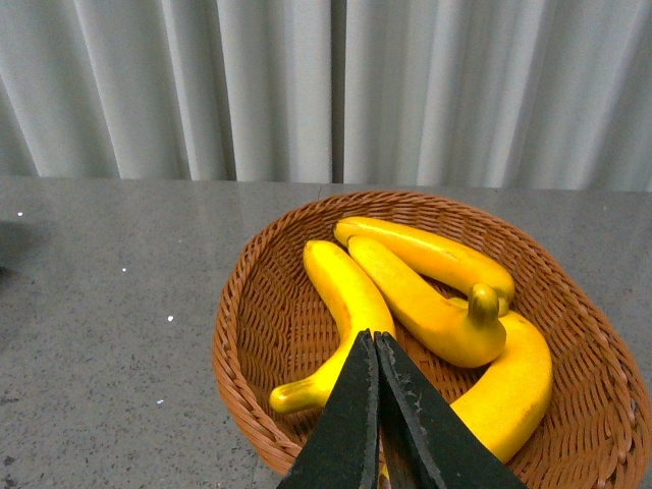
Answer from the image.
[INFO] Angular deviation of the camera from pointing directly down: 60°
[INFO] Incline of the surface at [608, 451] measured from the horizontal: 63°
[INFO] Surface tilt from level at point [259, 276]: 67°
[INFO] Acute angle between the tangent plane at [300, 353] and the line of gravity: 88°
